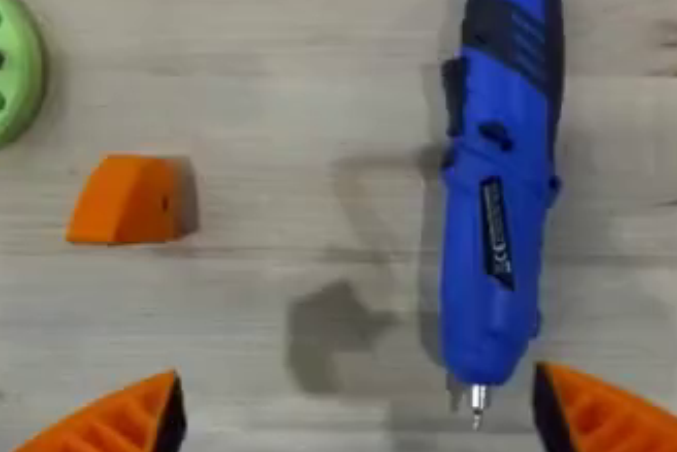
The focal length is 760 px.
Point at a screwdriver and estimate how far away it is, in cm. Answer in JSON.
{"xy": [498, 174], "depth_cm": 33.3}
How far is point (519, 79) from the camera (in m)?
0.330
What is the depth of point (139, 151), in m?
0.382
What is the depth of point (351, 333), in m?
0.391
